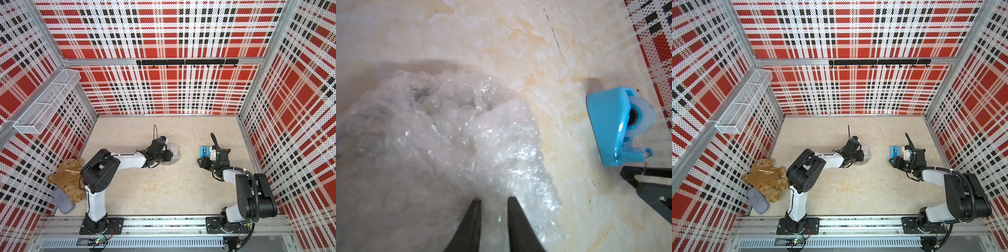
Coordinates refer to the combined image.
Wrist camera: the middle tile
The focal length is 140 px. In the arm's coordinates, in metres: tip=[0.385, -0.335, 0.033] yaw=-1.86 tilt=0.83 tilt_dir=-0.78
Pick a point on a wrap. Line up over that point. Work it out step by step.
Wrap: pixel (431, 135)
Spot straight below the gripper: (491, 204)
Offset right in the picture ≈ -0.041 m
Offset up in the picture ≈ 0.041 m
Picture right, in the arm's axes = (cos(yaw), sin(yaw)) = (cos(-1.86), sin(-1.86)) = (-0.285, -0.958)
Picture up, in the arm's axes = (-sin(yaw), cos(yaw)) = (0.958, -0.285)
Move = offset right × picture right + offset up × picture up = -0.041 × (-0.285, -0.958) + 0.041 × (0.958, -0.285) = (0.051, 0.028) m
New position = tip + move = (0.385, -0.335) + (0.051, 0.028) = (0.436, -0.307) m
Length of the move = √(0.051² + 0.028²) = 0.058 m
Lined up before the move (within 0.02 m)? 0.058 ≥ 0.02, so no
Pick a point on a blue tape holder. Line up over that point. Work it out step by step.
Blue tape holder: pixel (605, 130)
Spot straight below the gripper: (491, 204)
Offset right in the picture ≈ 0.178 m
Offset up in the picture ≈ 0.063 m
Picture right, in the arm's axes = (cos(yaw), sin(yaw)) = (cos(-1.86), sin(-1.86)) = (-0.285, -0.958)
Picture up, in the arm's axes = (-sin(yaw), cos(yaw)) = (0.958, -0.285)
Move = offset right × picture right + offset up × picture up = 0.178 × (-0.285, -0.958) + 0.063 × (0.958, -0.285) = (0.010, -0.188) m
New position = tip + move = (0.385, -0.335) + (0.010, -0.188) = (0.395, -0.523) m
Length of the move = √(0.010² + (-0.188)²) = 0.188 m
Lined up before the move (within 0.02 m)? 0.188 ≥ 0.02, so no
